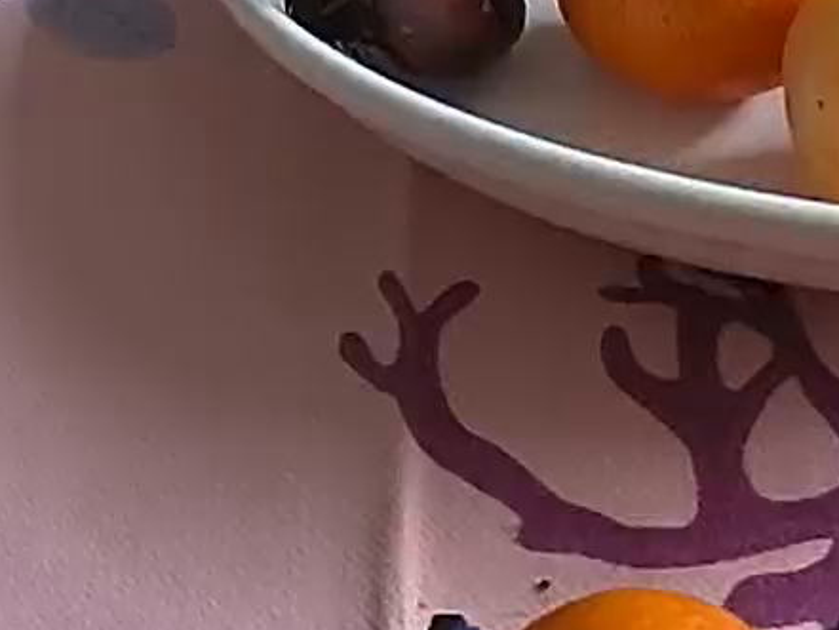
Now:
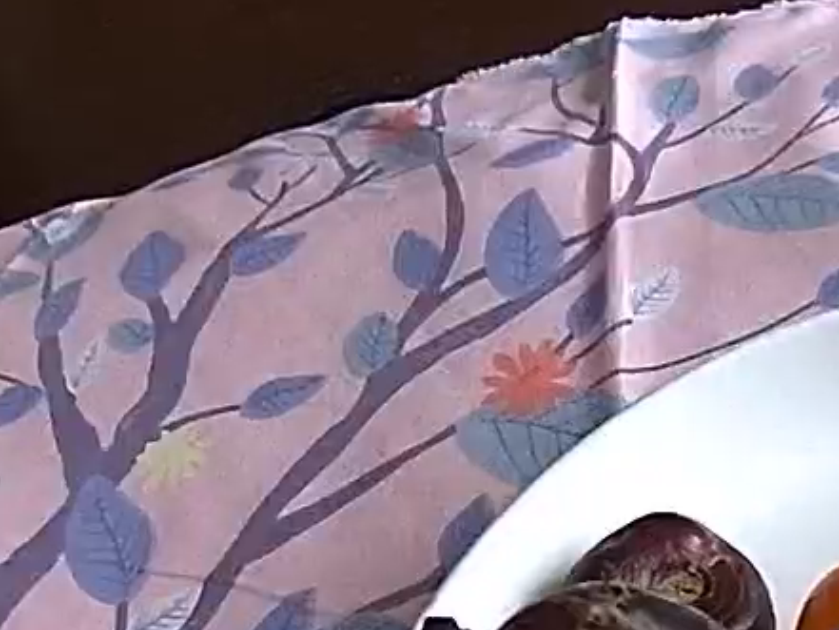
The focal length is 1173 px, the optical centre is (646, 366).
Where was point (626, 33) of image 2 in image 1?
out of view
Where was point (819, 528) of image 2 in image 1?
out of view
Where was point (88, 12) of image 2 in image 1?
out of view
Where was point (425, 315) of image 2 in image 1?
out of view
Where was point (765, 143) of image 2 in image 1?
out of view
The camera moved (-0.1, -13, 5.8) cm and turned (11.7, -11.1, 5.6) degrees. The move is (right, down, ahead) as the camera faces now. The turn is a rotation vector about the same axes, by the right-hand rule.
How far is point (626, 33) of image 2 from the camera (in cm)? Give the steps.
Same point in image 1: out of view, so can't triangulate
Depth by eye ≈ 47.8 cm
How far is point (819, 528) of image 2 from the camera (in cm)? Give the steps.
Same point in image 1: out of view, so can't triangulate
Depth by eye ≈ 24.4 cm
